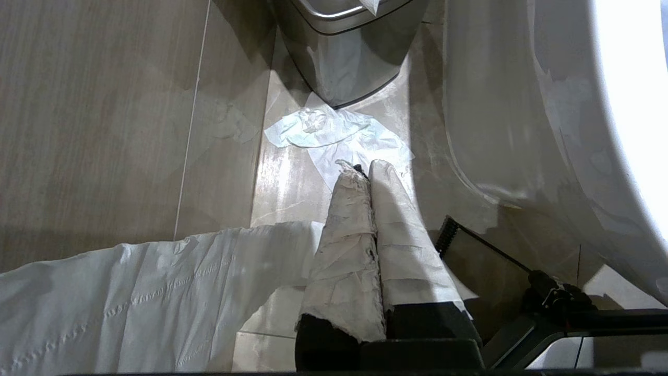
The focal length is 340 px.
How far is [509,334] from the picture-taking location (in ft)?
1.45

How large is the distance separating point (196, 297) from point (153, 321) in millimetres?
43

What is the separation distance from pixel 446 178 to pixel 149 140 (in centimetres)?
50.6

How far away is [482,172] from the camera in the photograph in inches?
21.82

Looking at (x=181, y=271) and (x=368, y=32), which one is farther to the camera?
(x=368, y=32)

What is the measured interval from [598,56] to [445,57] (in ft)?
1.57

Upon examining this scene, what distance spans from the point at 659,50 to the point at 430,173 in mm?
438

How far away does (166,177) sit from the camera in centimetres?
32.7

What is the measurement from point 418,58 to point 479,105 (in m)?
0.21

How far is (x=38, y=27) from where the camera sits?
0.17 metres

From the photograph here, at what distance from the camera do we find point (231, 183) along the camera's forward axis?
1.705 feet

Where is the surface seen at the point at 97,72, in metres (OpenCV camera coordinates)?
(-0.154, -0.078, 0.220)

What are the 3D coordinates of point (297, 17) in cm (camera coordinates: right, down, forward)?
(-3.8, -18.5, 35.9)

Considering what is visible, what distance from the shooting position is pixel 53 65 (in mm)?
187

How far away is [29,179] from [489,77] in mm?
507

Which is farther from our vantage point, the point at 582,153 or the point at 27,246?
the point at 582,153

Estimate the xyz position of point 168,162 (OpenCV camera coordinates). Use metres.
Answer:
(-0.158, -0.028, 0.325)

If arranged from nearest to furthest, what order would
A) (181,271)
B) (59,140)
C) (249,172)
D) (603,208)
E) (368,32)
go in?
(181,271)
(59,140)
(603,208)
(368,32)
(249,172)

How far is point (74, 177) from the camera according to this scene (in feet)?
0.69

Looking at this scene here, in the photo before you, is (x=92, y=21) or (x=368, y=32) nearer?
(x=92, y=21)

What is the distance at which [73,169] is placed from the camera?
210 millimetres

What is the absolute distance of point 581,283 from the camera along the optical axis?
620 millimetres

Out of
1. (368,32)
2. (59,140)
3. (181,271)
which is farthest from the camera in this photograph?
(368,32)
